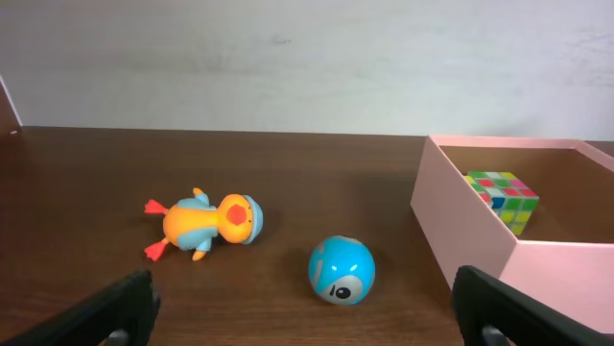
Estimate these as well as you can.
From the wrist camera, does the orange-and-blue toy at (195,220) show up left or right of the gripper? Confirmed: left.
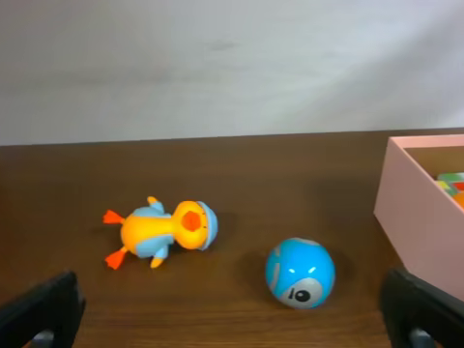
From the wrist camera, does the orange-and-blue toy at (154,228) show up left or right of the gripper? Confirmed: left.
